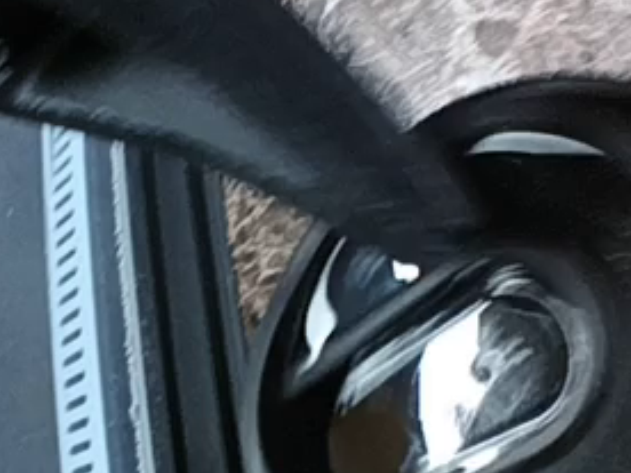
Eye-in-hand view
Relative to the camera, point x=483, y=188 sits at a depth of 0.10 meters.
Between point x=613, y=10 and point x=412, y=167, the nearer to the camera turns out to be point x=412, y=167.
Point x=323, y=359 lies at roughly 0.11 meters from the camera.
